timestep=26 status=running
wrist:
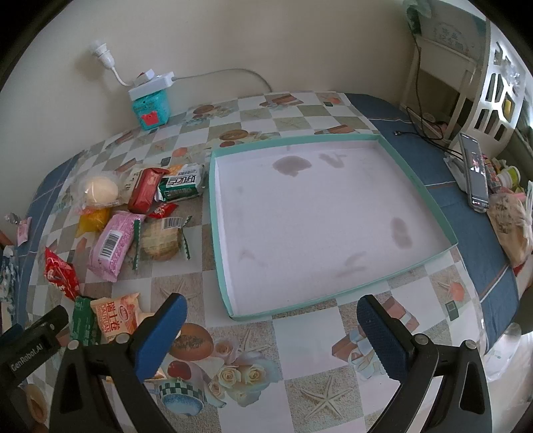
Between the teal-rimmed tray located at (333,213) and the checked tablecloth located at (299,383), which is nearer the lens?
The checked tablecloth

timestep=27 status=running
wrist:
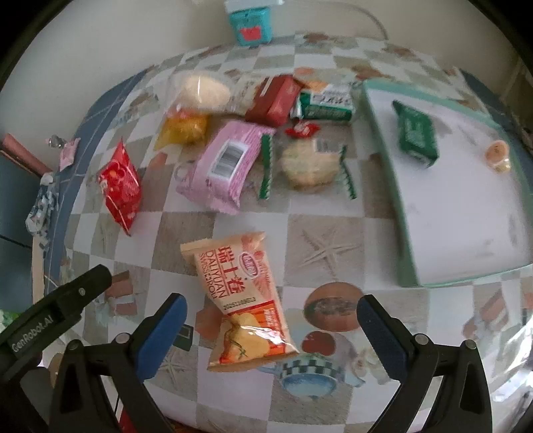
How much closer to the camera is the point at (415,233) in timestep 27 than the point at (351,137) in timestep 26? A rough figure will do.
15cm

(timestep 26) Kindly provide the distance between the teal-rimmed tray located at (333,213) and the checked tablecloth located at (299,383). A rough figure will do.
Around 19cm

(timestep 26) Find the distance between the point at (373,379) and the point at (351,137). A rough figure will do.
Around 34cm

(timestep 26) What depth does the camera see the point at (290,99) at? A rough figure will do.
Around 41cm

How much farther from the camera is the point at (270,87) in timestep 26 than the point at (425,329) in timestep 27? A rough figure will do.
31cm

